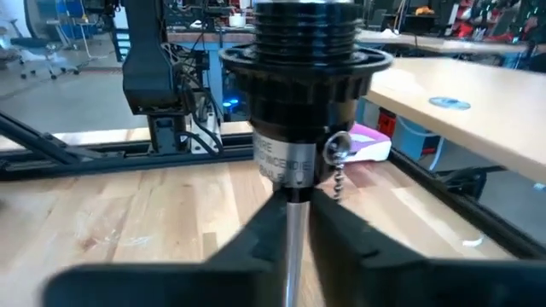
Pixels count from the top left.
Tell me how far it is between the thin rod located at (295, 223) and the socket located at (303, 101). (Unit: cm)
4.8 cm.

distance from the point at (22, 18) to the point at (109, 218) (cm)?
497.8 cm.

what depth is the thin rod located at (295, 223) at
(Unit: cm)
10.5 cm.

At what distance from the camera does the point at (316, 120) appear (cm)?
8.7 cm.

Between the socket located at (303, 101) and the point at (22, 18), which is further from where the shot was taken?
The point at (22, 18).

